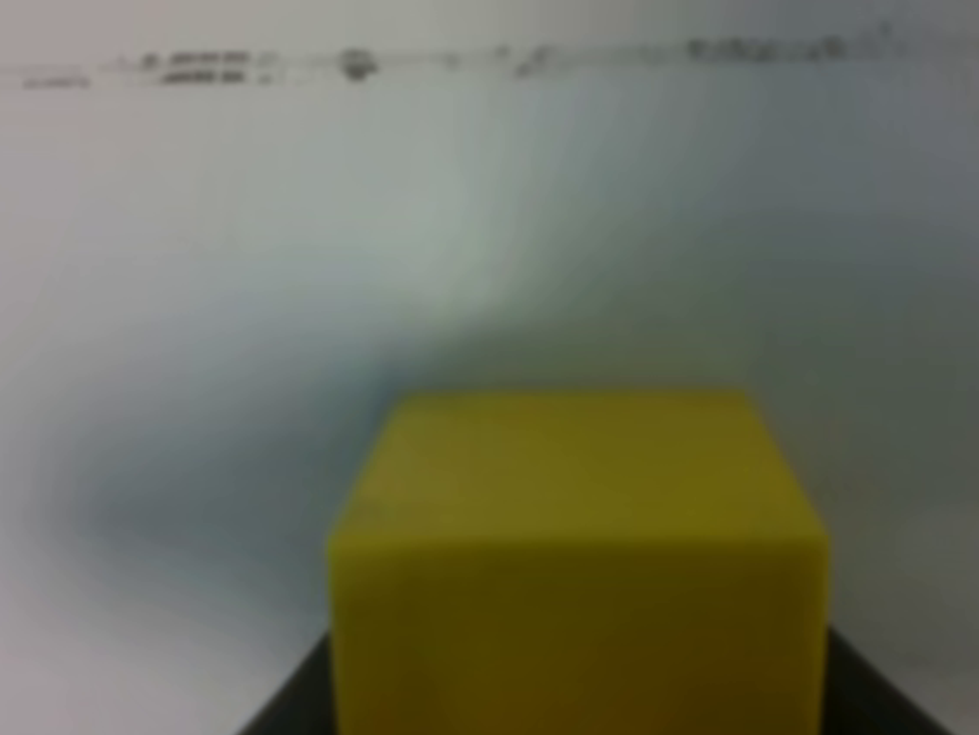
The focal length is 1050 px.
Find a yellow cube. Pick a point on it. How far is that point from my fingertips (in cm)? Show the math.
Where the fingertips would meet: at (548, 661), depth ≈ 12.0 cm
Yellow cube: at (575, 605), depth ≈ 9.1 cm
Forward = object depth − fingertip depth = 9.1 − 12.0 = -2.9 cm
Right of the fingertips ≈ 0.2 cm
Down from the fingertips ≈ -1.2 cm
Distance = √(forward² + right² + down²) = √((-2.9)² + 0.2² + (-1.2)²) = 3.1 cm
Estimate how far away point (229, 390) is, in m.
0.12
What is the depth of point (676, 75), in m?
0.11
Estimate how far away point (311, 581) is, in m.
0.13
